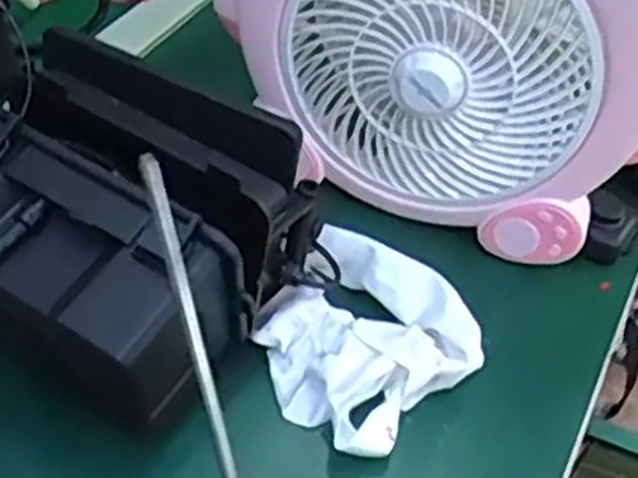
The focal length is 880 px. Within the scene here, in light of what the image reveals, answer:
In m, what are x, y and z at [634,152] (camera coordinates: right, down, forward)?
(0.179, -0.049, 0.501)

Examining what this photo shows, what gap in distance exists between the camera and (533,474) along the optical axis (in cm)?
47.8

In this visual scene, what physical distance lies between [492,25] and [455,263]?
0.15 meters

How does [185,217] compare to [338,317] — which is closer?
[185,217]

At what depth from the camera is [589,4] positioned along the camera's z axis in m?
0.45

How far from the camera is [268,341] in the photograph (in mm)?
490

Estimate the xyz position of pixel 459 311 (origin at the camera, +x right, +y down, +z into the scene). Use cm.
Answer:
(8.1, 4.2, 50.8)

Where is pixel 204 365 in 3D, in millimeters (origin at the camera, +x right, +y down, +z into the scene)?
(-42, 47, 321)

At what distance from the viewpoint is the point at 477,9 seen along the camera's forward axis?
1.545 ft

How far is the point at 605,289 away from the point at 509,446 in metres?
0.14

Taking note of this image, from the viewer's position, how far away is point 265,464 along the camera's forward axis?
45.6 centimetres

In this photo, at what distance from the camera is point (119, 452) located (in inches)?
18.51

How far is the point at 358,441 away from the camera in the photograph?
0.46m

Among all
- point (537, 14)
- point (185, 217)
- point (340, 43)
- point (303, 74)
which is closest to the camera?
point (185, 217)

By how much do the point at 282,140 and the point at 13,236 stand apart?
5.67 inches

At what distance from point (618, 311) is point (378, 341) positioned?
0.17 meters

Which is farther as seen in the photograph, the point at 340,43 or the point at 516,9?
the point at 340,43

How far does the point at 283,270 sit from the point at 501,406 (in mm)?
147

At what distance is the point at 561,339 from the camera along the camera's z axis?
1.748 feet

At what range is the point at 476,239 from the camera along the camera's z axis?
1.873ft

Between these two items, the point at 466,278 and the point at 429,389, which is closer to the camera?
the point at 429,389

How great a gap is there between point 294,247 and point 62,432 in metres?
0.16

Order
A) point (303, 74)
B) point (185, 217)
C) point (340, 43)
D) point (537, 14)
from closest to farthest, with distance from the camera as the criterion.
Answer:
point (185, 217), point (537, 14), point (340, 43), point (303, 74)
